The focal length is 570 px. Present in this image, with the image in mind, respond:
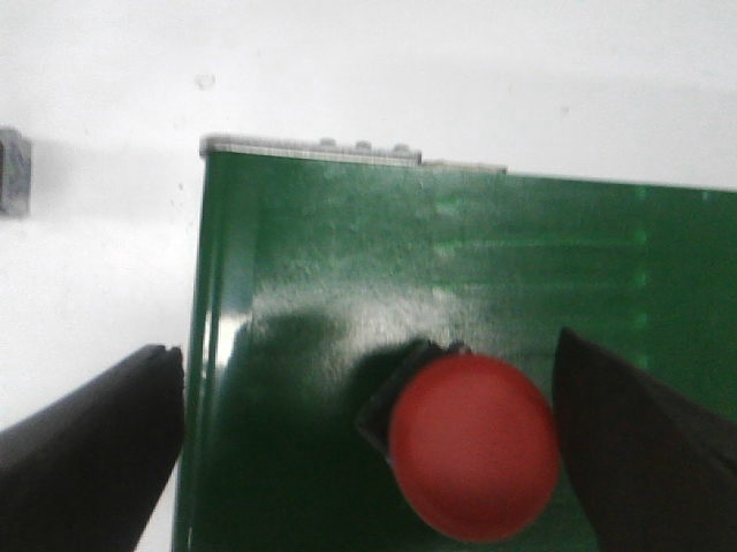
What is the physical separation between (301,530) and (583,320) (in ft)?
0.40

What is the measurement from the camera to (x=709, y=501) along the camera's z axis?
2.75 inches

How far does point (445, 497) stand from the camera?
11.3 cm

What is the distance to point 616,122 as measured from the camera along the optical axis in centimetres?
29.3

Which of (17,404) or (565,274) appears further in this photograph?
(17,404)

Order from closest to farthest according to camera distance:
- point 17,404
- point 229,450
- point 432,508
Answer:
point 432,508
point 229,450
point 17,404

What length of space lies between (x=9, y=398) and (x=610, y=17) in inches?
13.49

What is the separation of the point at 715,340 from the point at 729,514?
16.9cm

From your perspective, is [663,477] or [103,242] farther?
[103,242]

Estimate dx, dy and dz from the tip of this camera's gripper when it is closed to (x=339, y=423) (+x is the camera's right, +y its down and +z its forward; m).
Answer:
(-0.010, 0.026, 0.079)

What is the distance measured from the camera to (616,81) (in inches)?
11.65

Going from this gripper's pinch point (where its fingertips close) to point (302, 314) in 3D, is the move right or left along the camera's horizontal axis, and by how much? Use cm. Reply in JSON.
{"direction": "left", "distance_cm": 2.3}

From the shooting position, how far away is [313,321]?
7.83 inches

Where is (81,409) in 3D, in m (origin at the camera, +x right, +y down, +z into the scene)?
(-0.042, 0.023, 0.084)

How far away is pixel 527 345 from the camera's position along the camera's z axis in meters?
0.20

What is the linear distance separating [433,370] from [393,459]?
0.02 m

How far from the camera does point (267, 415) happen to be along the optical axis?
0.19m

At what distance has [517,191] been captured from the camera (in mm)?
211

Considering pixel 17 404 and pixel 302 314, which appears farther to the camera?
pixel 17 404

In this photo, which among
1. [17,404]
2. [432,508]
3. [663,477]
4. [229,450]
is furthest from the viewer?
[17,404]

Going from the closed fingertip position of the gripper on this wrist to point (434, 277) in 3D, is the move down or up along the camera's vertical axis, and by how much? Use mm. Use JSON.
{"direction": "up", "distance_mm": 24}

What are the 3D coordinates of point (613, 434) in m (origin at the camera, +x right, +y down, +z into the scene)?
(0.040, 0.030, 0.095)

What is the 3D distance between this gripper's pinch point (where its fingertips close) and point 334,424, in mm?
83

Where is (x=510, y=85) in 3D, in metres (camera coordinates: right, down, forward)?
(0.072, -0.085, 0.290)

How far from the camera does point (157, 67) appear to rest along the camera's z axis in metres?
0.27

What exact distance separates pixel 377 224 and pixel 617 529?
0.13 metres

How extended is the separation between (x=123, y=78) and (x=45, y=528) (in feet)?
0.81
